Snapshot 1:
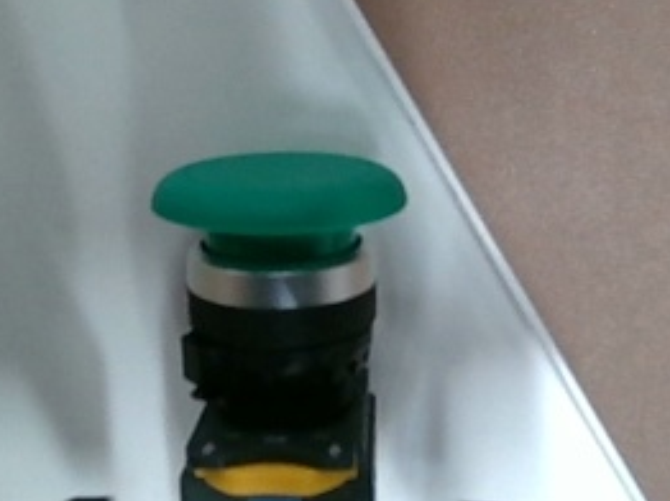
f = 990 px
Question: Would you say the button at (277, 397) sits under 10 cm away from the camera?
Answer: no

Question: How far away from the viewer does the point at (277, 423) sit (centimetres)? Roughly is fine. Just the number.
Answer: 17

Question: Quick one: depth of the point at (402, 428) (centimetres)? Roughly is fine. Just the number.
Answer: 21

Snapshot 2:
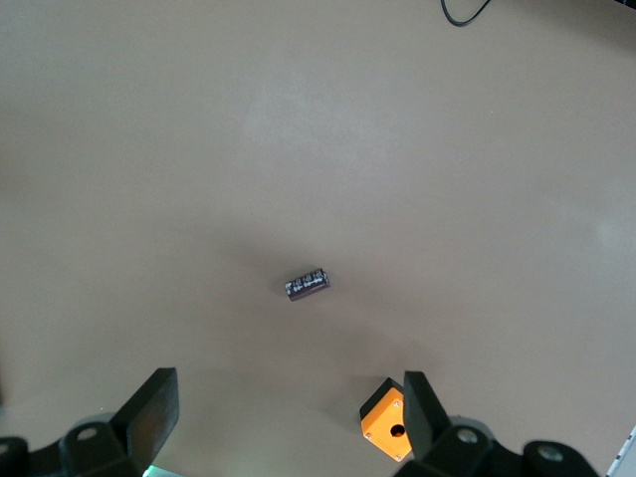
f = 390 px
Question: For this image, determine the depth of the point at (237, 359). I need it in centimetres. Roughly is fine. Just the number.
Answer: 61

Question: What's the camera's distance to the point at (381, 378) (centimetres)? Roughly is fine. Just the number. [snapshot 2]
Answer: 61

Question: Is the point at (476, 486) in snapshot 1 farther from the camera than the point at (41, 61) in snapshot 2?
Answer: no

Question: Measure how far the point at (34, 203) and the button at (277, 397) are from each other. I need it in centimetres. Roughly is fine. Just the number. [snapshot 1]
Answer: 8

